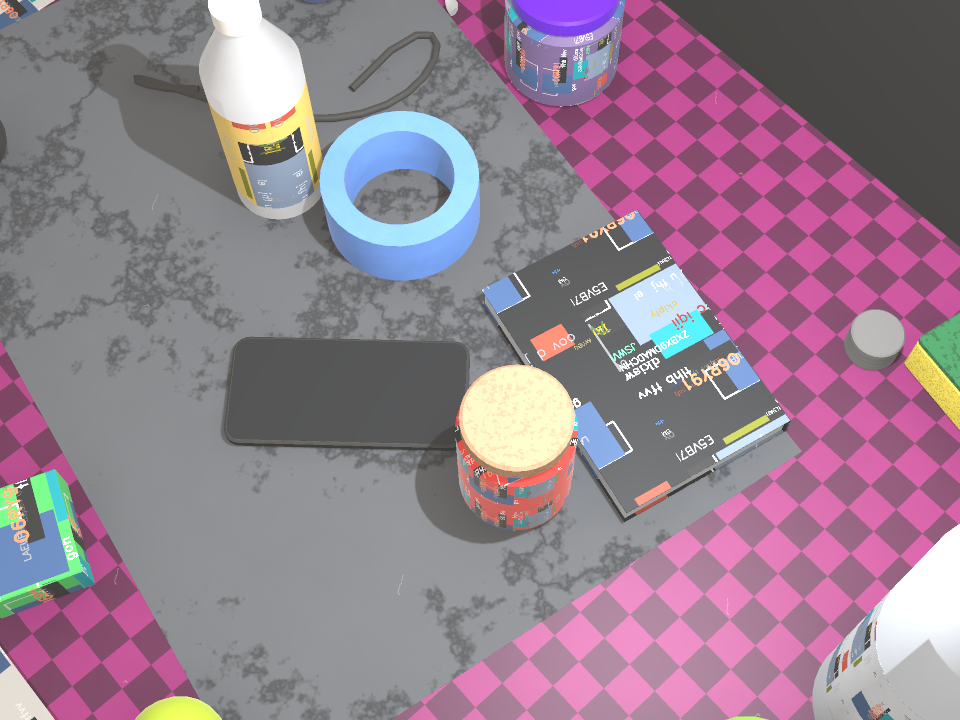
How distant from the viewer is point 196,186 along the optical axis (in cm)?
98.7

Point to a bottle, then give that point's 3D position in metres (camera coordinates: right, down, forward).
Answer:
(261, 110), at (-0.138, -0.157, 0.856)

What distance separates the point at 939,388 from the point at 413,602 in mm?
371

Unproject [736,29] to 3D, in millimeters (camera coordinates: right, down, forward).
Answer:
(253, -326, 1339)

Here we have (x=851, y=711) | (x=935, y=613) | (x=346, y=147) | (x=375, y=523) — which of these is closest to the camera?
(x=935, y=613)

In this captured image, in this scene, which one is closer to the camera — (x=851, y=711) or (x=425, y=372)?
(x=851, y=711)

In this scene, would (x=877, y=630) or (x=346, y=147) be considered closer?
(x=877, y=630)

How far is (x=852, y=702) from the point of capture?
29.09 inches

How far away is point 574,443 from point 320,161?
11.72 inches

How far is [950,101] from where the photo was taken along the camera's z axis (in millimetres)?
1163

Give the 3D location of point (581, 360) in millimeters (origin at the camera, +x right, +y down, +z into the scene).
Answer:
(68, 0, 903)

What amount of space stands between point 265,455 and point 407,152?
242 millimetres

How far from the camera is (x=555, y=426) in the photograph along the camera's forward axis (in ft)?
2.58

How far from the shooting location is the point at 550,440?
0.78 m

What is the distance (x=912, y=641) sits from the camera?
0.63 metres

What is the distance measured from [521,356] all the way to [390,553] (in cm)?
16.1

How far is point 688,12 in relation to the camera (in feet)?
4.54

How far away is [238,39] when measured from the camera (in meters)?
0.82
